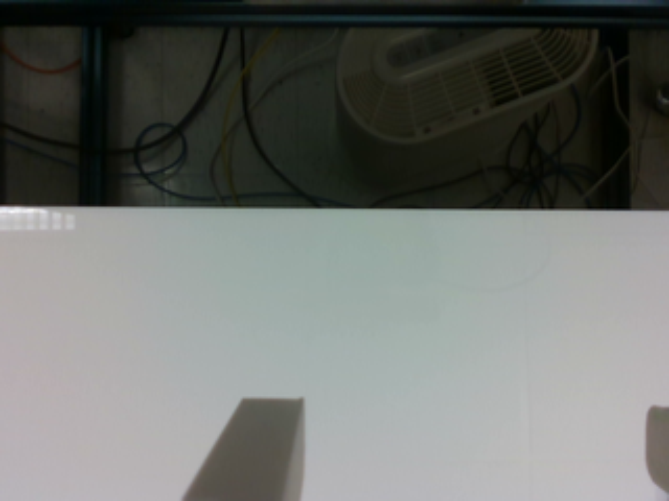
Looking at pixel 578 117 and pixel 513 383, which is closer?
pixel 513 383

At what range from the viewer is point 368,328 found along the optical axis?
0.450m

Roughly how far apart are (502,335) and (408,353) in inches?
2.64

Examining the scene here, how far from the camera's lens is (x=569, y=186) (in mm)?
1374

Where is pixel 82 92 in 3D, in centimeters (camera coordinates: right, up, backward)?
(-54.8, 33.9, -139.9)

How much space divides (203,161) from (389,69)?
0.565m

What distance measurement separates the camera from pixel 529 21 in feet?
1.677

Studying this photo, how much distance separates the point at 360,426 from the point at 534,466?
4.81 inches

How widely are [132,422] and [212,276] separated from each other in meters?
0.115

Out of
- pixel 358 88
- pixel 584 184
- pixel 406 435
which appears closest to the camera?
pixel 406 435

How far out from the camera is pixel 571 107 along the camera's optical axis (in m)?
1.385

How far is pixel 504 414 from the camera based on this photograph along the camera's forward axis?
1.467ft

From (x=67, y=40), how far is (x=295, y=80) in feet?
1.697

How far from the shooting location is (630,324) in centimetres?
45.0

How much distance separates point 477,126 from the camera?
1.014m

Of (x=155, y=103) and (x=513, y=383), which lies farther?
(x=155, y=103)

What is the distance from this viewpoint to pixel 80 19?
0.513 m

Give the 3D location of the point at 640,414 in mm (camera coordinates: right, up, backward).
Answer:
(211, -114, -447)

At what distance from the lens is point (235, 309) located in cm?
45.1

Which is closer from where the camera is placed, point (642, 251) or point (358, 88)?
point (642, 251)

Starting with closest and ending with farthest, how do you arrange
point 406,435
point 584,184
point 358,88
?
point 406,435 < point 358,88 < point 584,184

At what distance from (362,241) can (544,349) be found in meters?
0.147

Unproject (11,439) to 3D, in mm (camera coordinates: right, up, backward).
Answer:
(-226, -133, -451)
